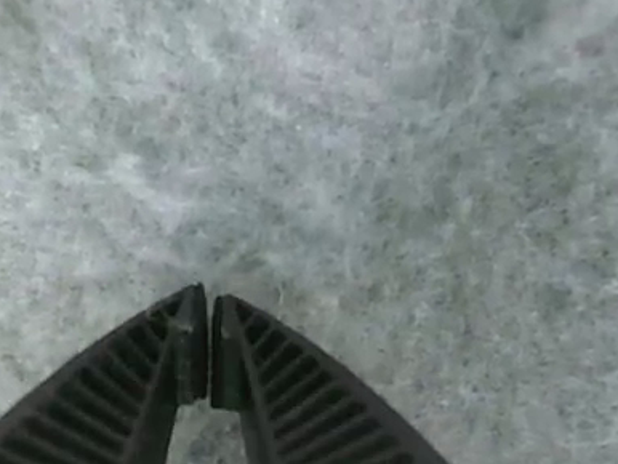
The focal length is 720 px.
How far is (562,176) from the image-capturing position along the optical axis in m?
0.135

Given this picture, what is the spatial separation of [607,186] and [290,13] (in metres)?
0.067

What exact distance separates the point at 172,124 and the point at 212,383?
0.146 ft

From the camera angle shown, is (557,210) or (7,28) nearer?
(7,28)

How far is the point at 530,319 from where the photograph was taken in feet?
0.453

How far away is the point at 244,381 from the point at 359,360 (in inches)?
1.22

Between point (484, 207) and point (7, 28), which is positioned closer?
point (7, 28)

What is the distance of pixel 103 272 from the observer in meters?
0.121

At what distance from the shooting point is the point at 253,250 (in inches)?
4.93

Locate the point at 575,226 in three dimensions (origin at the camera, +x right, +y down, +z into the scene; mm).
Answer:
(49, -1, 137)

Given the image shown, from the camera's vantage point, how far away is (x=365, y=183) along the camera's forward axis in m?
0.128

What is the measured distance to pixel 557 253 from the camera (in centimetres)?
13.7

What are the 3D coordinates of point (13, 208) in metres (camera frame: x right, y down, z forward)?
(-0.049, -0.004, 0.116)

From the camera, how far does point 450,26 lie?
127mm

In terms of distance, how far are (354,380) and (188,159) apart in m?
0.046

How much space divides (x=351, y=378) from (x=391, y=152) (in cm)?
4.3

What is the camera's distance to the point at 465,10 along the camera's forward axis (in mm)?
128

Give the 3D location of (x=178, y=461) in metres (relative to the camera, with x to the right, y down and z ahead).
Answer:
(-0.023, 0.040, 0.128)

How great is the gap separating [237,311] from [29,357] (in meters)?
0.036

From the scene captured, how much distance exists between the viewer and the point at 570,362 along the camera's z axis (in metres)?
0.141
